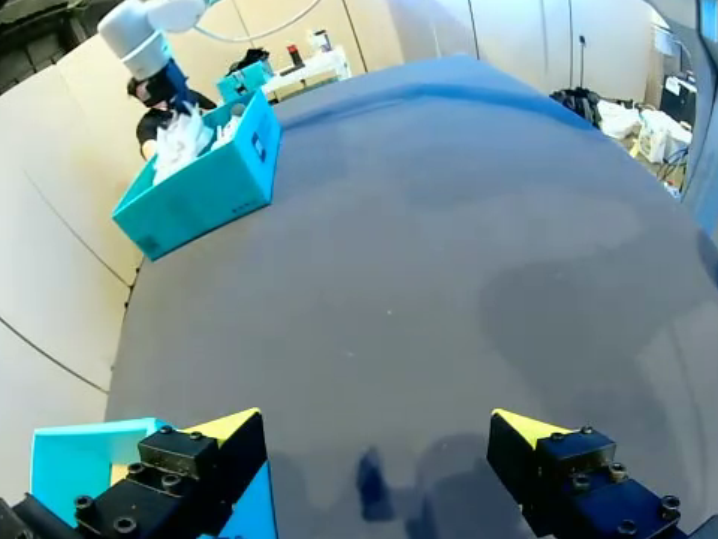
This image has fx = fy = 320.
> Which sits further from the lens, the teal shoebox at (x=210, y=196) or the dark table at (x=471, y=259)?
The teal shoebox is more distant.
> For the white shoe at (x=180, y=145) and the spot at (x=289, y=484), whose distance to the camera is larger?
The white shoe at (x=180, y=145) is the farther one.
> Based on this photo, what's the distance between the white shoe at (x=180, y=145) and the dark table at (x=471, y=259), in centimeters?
60.5 cm
